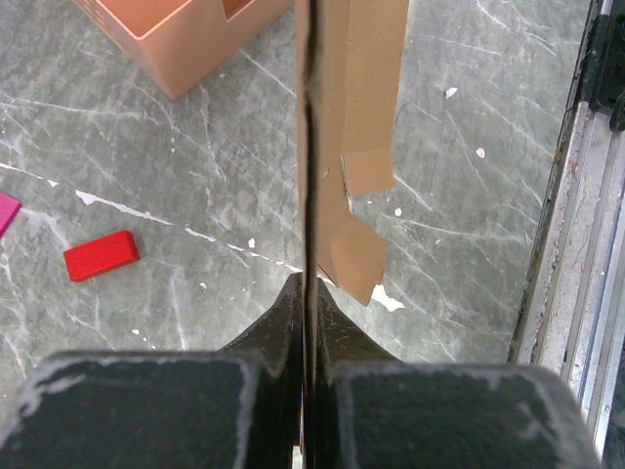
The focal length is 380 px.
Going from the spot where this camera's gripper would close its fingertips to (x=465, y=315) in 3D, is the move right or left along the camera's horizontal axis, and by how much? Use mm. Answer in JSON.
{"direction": "right", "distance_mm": 140}

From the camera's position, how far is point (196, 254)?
353 millimetres

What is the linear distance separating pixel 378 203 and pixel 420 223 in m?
0.044

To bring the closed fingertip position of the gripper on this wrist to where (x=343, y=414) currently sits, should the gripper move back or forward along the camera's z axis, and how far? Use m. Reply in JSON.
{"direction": "back", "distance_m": 0.117}

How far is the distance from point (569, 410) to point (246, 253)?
33.1cm

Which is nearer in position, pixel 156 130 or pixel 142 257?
pixel 142 257

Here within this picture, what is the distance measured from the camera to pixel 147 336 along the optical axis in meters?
0.338

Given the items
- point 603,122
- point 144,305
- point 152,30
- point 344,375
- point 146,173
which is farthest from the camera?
point 603,122

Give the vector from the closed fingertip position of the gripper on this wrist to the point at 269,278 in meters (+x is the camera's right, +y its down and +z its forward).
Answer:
(-0.040, 0.020, 0.202)

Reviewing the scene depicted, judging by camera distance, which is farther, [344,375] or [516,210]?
[516,210]

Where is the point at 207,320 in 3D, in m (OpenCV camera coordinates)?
(-0.093, 0.075, 0.342)

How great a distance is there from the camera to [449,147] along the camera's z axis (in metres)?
0.381

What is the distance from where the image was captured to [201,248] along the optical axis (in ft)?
1.163

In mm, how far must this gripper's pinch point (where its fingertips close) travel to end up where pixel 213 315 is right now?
220

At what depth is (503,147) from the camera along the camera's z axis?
0.384 meters

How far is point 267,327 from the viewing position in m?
0.094

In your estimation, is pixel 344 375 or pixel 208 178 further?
pixel 208 178

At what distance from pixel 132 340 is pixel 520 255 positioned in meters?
0.367

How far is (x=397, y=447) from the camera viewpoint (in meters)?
0.030

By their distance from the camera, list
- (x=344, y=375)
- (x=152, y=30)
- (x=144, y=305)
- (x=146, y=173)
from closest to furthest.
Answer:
(x=344, y=375), (x=152, y=30), (x=144, y=305), (x=146, y=173)

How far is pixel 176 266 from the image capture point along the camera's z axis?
351 mm

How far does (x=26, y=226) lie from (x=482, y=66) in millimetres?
481

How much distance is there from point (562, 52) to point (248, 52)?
33.6 centimetres

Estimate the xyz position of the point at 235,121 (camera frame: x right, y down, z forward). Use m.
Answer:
(-0.075, -0.115, 0.380)

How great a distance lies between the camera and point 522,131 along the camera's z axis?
15.26 inches

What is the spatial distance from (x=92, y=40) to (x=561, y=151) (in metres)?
0.496

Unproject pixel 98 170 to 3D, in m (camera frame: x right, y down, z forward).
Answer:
(-0.206, -0.064, 0.367)
